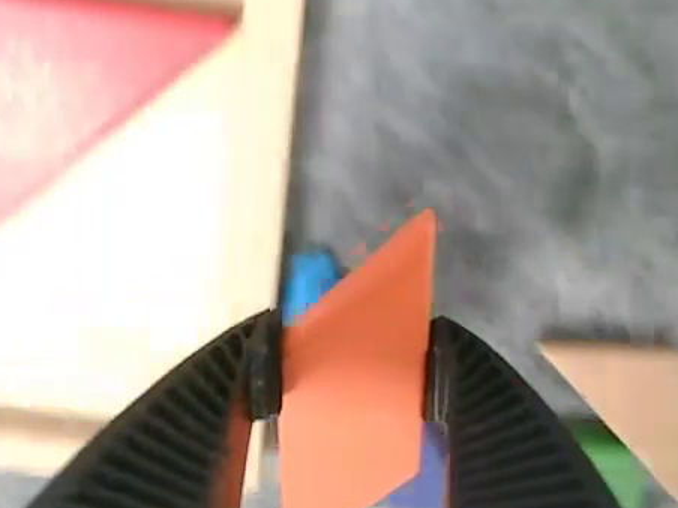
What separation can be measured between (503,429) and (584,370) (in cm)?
5.9

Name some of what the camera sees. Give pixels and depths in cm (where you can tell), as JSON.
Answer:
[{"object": "orange parallelogram", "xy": [359, 397]}, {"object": "tan triangle", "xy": [635, 403], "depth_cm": 15.2}]

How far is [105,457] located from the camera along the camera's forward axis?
91mm

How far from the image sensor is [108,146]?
0.438 feet

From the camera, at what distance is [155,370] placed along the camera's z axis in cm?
15.8

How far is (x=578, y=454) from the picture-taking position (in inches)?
3.67

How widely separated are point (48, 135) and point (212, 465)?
7.4 centimetres

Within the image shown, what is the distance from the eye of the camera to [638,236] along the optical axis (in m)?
0.141

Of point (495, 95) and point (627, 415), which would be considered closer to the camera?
point (495, 95)

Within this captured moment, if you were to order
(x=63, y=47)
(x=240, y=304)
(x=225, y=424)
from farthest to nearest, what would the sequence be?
(x=240, y=304) → (x=63, y=47) → (x=225, y=424)

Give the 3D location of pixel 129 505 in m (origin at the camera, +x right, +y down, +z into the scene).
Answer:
(-0.025, 0.030, 0.084)

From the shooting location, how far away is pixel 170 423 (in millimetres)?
98

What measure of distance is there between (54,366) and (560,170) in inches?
4.74

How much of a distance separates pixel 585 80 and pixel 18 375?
0.140 metres

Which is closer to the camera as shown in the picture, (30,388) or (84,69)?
(84,69)

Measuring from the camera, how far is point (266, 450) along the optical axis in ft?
0.567

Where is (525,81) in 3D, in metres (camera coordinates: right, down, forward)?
(0.036, -0.033, 0.128)

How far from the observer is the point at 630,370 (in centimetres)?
14.9
